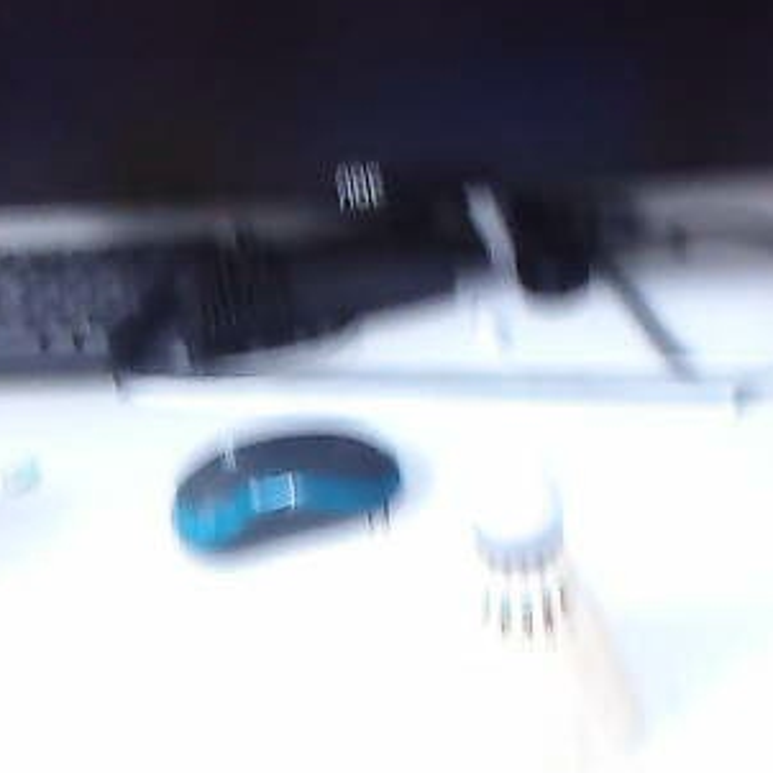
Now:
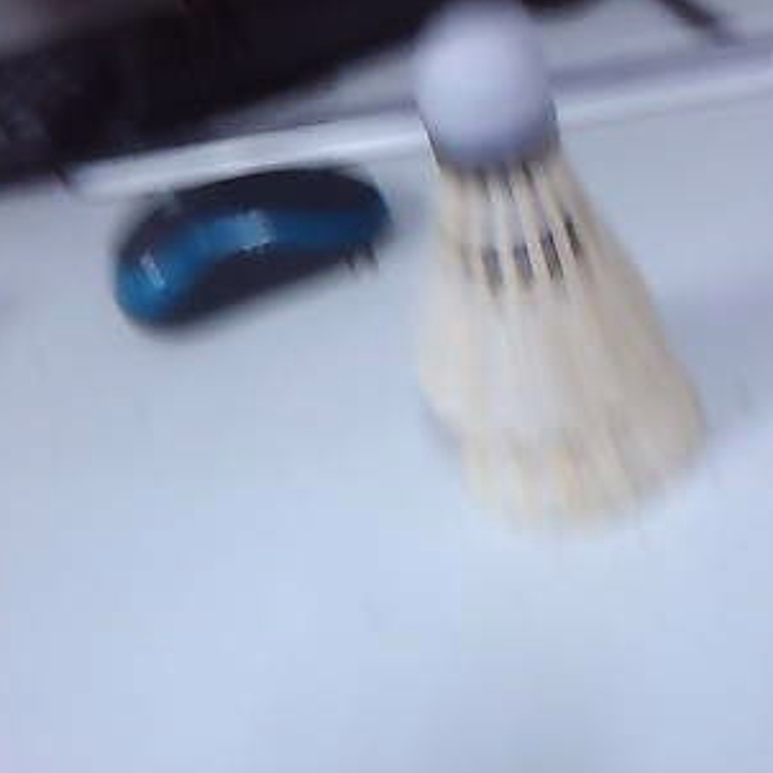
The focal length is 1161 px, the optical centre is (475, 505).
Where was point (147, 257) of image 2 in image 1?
[203, 500]
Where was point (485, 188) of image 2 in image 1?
[508, 571]
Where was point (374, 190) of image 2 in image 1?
[394, 462]
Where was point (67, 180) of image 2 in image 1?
[122, 385]
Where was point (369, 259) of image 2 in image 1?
[385, 517]
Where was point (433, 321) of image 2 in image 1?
[452, 637]
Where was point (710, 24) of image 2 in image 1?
[672, 353]
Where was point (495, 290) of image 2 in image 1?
[506, 635]
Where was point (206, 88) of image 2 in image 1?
[250, 325]
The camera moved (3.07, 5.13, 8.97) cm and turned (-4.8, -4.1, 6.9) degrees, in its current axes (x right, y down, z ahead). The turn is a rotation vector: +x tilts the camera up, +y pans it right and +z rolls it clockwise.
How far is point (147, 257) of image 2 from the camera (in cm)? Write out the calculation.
In image 1: (203, 500)
Lens distortion: small
Corrected for the turn = (203, 500) rotated by (4.8, 4.1, -6.9) degrees = (284, 431)
Shift in y = 431 - 257 = 174 px
Pixels from centre = 431 - 505 = -74 px
Depth = (focal length * move down - pixels from centre * move ahead) / shift = (1161 * 5.13 - (-74) * 8.97) / 174 = (5955.93 - (-663.78)) / 174 = 6619.71 / 174 = 38.0 cm
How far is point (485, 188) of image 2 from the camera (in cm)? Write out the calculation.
In image 1: (508, 571)
Lens distortion: small
Corrected for the turn = (508, 571) rotated by (4.8, 4.1, -6.9) degrees = (593, 464)
Shift in y = 464 - 188 = 276 px
Pixels from centre = 464 - 505 = -41 px
Depth = (focal length * move down - pixels from centre * move ahead) / shift = (1161 * 5.13 - (-41) * 8.97) / 276 = (5955.93 - (-367.77)) / 276 = 6323.7 / 276 = 22.9 cm
